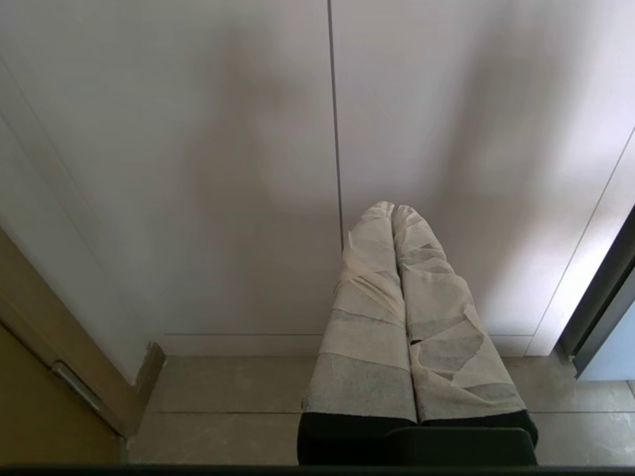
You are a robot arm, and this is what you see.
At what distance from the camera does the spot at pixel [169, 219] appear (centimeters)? 80.7 centimeters from the camera.
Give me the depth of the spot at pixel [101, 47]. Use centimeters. Its depth is about 58.8 centimeters.
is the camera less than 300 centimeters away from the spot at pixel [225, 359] yep
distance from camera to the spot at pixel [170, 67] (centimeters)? That's 60.2 centimeters.
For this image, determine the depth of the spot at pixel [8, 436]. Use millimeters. It's roughly 661 millimeters from the lens.
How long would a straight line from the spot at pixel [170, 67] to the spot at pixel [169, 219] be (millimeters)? The distance is about 292 millimeters.
